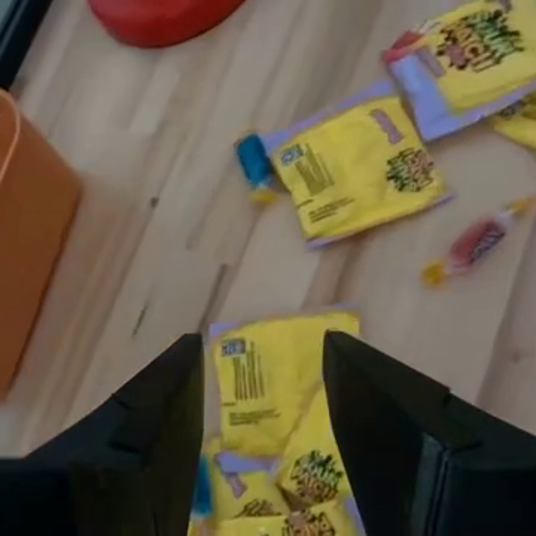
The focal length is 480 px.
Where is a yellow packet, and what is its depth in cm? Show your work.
Pixel: (353, 166)
Edge pixels: (290, 194), (418, 138)
Apparent span = √((418 - 290)² + (194 - 138)²) = 140 px
Actual span ≈ 7.3 cm
Depth = focal length · actual span / apparent span = 480 · 7.3 / 140 = 25.0 cm
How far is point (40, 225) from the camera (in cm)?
30.2
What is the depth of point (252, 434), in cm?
24.5
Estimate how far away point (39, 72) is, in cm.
39.0
